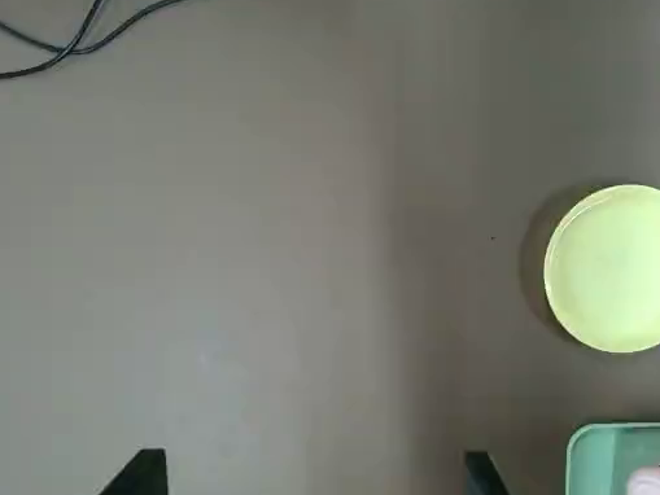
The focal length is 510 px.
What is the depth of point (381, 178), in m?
0.555
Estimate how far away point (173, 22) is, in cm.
53.5
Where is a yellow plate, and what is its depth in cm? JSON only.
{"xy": [625, 262], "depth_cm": 56.7}
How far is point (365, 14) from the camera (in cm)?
54.0
